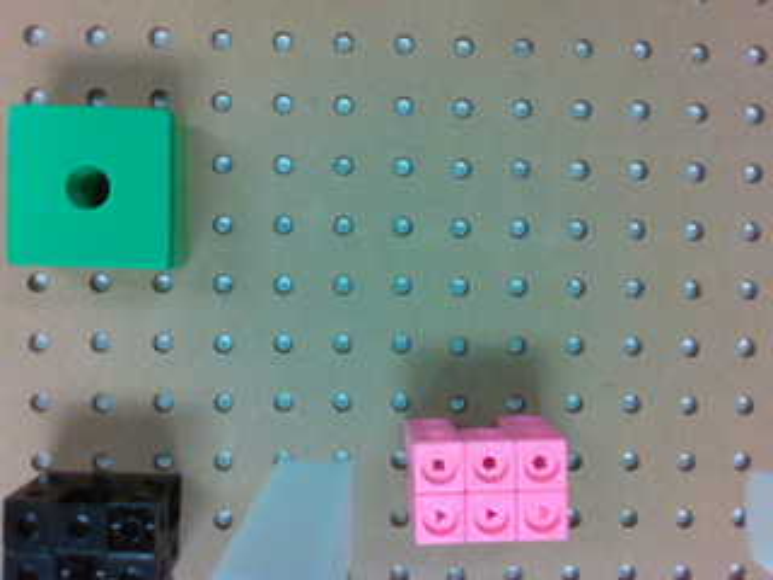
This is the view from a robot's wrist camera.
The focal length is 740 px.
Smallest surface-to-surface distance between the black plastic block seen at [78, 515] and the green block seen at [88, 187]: 8.5 cm
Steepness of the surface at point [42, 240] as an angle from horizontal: 3 deg
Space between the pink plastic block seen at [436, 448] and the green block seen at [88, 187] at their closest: 11.2 cm
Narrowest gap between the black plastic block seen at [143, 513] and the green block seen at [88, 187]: 8.7 cm
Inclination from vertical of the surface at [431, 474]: 77 deg
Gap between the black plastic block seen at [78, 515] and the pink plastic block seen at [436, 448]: 11.2 cm
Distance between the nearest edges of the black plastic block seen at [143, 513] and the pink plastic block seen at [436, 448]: 9.3 cm
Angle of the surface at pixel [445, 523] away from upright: 86 deg
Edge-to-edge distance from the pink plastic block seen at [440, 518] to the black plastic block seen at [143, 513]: 9.3 cm
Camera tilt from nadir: 4 deg
